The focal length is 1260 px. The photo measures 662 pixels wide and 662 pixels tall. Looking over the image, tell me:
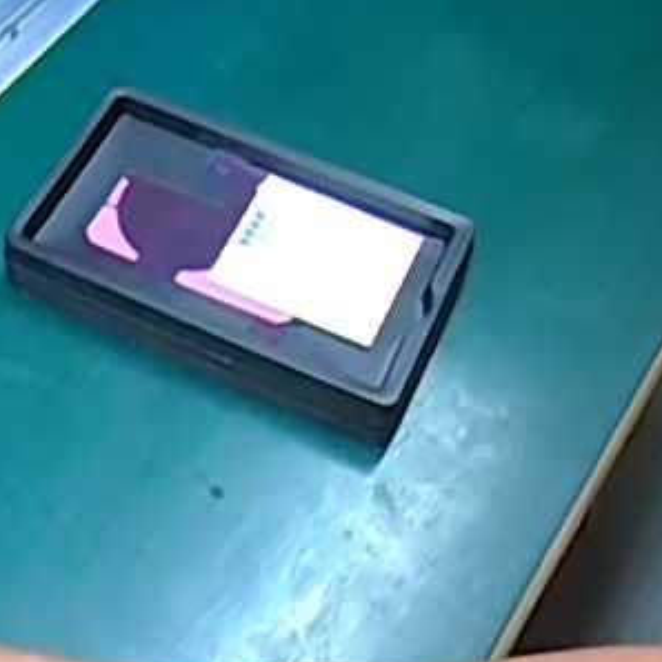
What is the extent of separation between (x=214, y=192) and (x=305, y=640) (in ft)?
0.596

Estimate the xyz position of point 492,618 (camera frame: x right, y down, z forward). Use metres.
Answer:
(0.055, 0.100, 0.449)

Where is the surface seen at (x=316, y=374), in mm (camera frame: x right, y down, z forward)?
(-5, 15, 454)

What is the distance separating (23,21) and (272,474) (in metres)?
0.256

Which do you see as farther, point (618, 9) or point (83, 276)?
point (618, 9)

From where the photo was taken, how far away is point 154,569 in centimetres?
44.0

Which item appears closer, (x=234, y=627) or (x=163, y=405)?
(x=234, y=627)

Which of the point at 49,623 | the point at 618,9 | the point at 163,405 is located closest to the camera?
the point at 49,623

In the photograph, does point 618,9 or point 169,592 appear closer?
point 169,592

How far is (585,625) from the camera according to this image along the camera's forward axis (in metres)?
1.461

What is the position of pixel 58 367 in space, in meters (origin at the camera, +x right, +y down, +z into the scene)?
(-0.103, 0.014, 0.472)

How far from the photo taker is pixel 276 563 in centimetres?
44.4

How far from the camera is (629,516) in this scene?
145.4 centimetres

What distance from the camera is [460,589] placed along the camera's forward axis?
0.450 metres

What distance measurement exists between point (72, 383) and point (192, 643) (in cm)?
10.8

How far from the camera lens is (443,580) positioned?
0.451 meters

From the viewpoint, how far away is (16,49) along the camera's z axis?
565 mm

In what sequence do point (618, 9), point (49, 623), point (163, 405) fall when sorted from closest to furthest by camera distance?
1. point (49, 623)
2. point (163, 405)
3. point (618, 9)

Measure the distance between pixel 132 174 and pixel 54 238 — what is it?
4.5 centimetres

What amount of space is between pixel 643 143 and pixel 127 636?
68.9 cm

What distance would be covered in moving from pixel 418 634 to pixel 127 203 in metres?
0.197

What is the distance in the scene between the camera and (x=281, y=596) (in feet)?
1.436

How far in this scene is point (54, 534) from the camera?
0.440 metres
